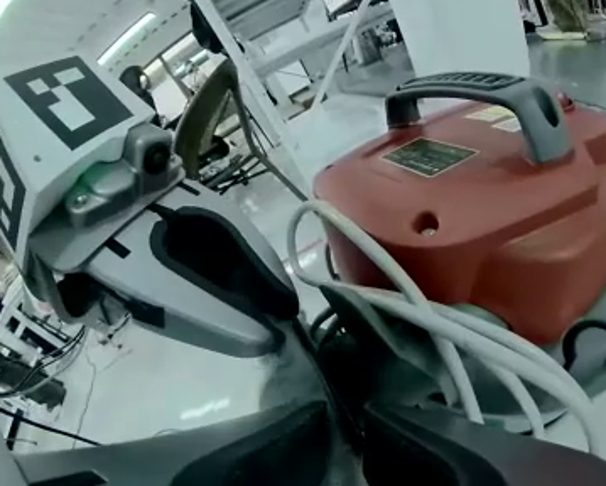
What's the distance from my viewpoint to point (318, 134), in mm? approx. 1377 mm
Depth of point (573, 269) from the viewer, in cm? approx. 7.5 cm
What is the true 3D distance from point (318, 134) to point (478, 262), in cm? approx. 142.1 cm
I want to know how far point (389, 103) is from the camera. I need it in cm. approx. 19.9 cm
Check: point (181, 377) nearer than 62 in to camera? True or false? true
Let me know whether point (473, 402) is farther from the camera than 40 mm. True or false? true
